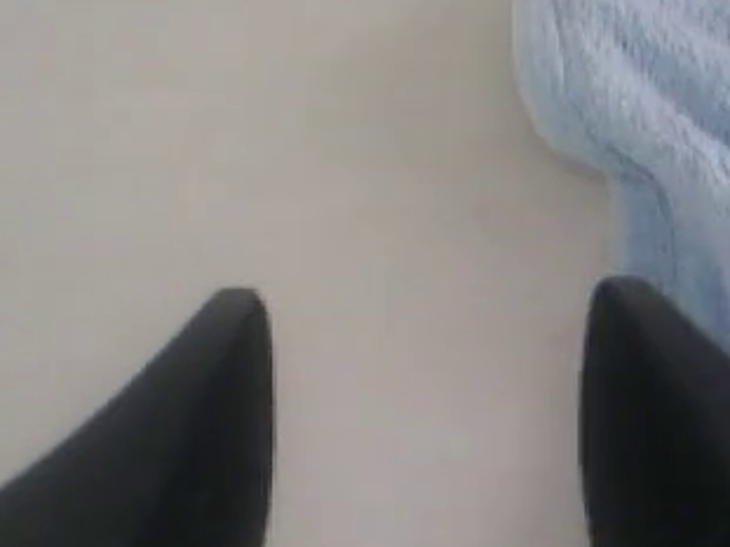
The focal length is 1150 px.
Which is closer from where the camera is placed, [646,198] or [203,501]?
[203,501]

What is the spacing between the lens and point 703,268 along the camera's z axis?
31.1cm

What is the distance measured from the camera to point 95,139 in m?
0.401

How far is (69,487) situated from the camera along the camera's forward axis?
8.1cm

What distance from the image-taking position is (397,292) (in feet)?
1.124

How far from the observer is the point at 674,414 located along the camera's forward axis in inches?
3.53

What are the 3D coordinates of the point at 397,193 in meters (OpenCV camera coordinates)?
(0.010, -0.024, 0.353)

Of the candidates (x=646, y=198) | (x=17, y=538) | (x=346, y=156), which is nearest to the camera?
(x=17, y=538)

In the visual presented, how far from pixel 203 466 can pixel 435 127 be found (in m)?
0.275

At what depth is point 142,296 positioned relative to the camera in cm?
37.3

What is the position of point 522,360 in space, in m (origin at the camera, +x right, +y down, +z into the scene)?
(0.043, 0.024, 0.322)

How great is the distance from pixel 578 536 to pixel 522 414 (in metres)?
0.034

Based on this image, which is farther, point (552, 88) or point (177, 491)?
point (552, 88)

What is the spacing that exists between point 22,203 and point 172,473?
339 mm

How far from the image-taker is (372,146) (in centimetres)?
36.2

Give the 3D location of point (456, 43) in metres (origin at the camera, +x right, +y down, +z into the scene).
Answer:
(0.029, -0.073, 0.364)

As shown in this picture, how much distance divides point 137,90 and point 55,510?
340 mm

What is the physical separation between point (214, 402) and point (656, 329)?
0.130 ft

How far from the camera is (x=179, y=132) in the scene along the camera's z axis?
1.280 ft

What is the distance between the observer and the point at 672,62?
0.333m

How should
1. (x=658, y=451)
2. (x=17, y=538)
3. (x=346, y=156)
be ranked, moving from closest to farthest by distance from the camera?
(x=17, y=538)
(x=658, y=451)
(x=346, y=156)

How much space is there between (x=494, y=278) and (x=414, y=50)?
0.084m
